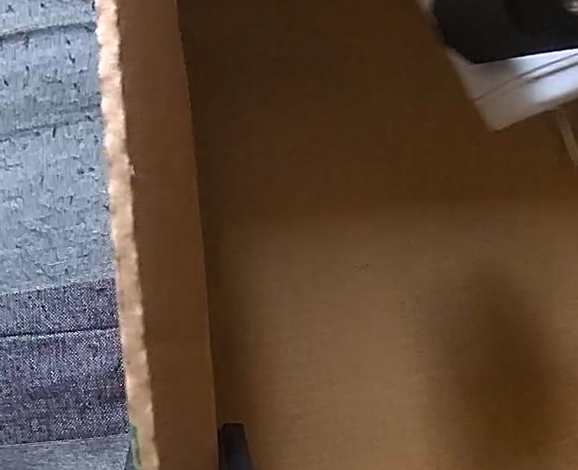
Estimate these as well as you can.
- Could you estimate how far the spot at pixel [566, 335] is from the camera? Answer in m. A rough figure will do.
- 0.20 meters
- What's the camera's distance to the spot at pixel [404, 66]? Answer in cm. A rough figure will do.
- 21 centimeters
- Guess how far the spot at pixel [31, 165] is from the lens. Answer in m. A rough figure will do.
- 0.18 meters
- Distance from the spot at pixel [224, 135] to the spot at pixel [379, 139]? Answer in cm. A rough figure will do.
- 6 centimeters
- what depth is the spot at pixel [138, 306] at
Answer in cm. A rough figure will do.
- 7 centimeters
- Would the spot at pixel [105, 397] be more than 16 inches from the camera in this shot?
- no
